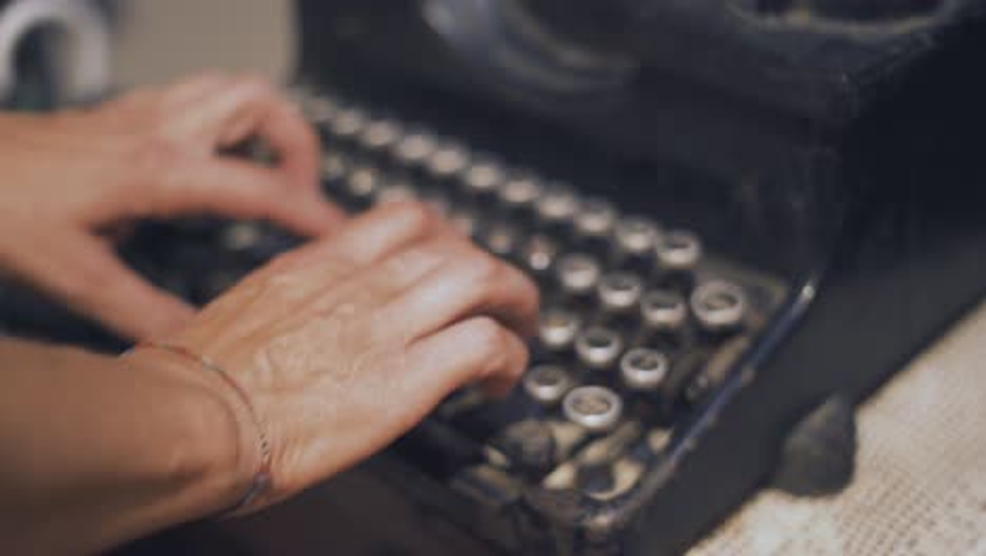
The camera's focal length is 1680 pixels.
I'd like to know the distance between point (218, 125) and the typewriter keyboard at (588, 327). [meters] Digits only. 0.169
What is the distance between point (506, 43) and point (24, 268), measured point to point, in meters? Digits only. 0.204
Give the depth of the typewriter keyboard relative to the camera. [meters] Digits only. 0.560
What is the distance between the camera and point (218, 125), in meters? Digits only. 0.629
